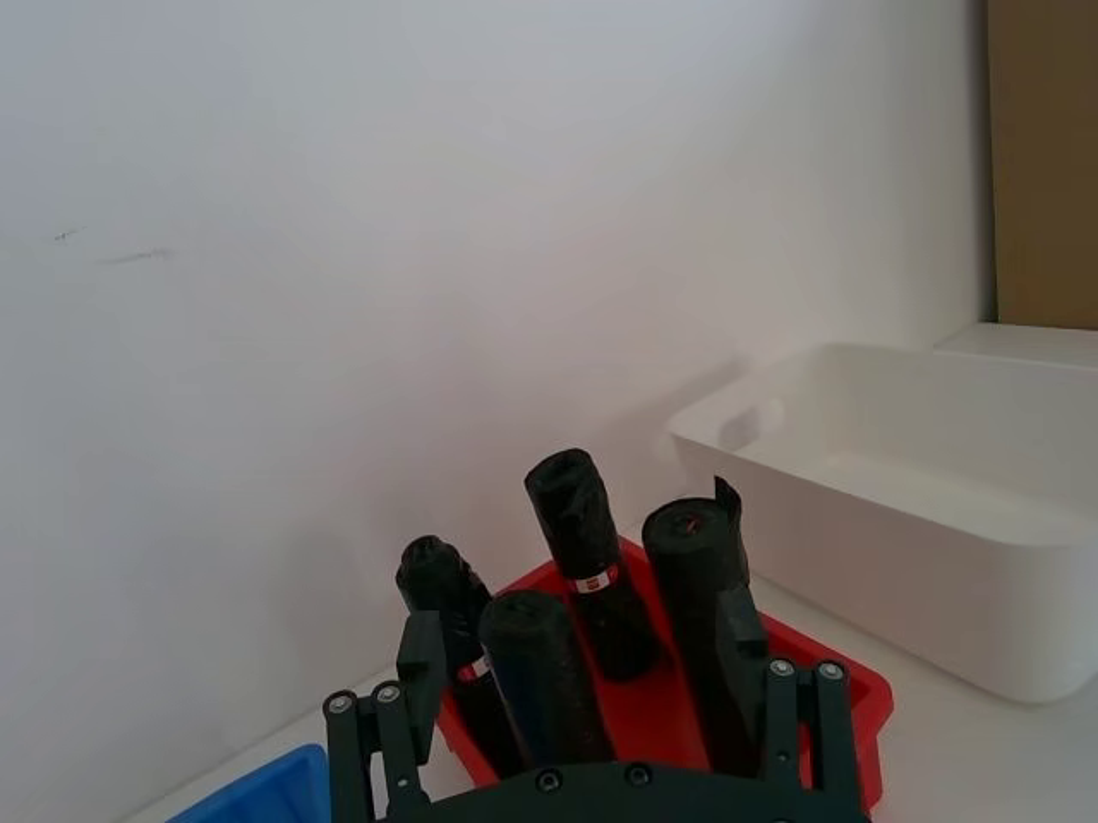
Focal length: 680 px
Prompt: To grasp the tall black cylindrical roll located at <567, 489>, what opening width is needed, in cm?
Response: 3.6cm

